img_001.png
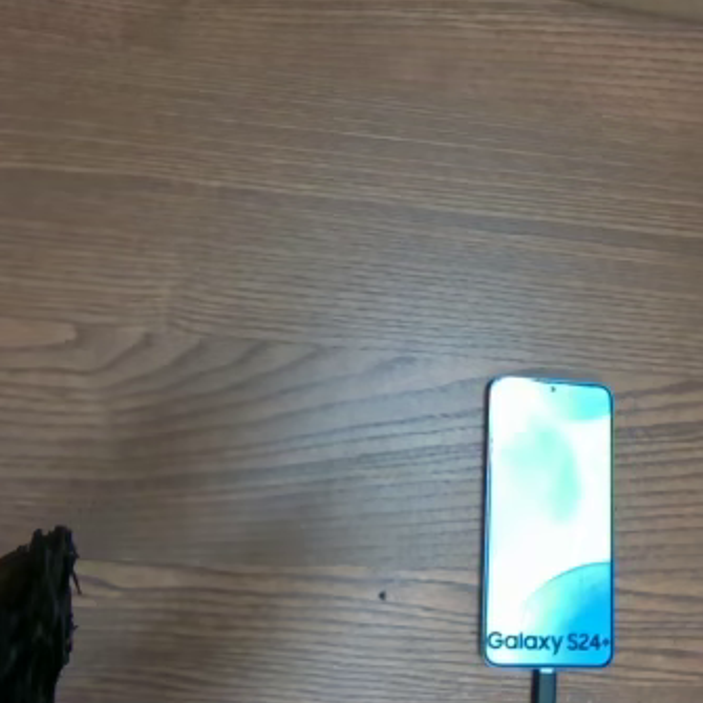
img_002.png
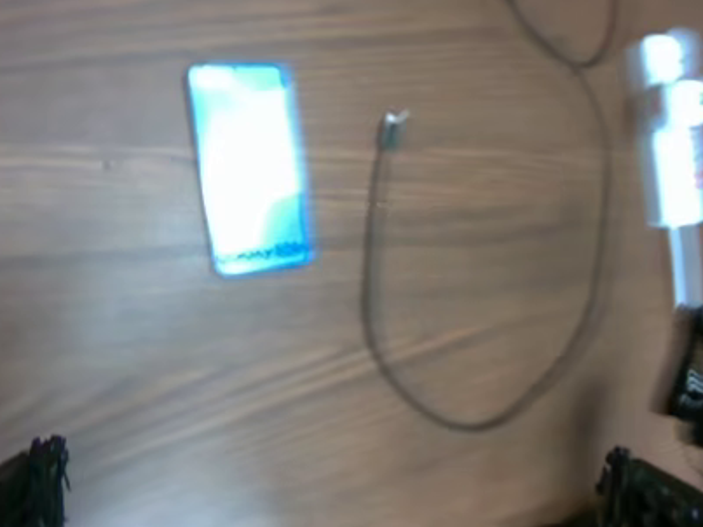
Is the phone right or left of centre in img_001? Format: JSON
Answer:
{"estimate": "right"}
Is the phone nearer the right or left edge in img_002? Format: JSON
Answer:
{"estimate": "left"}
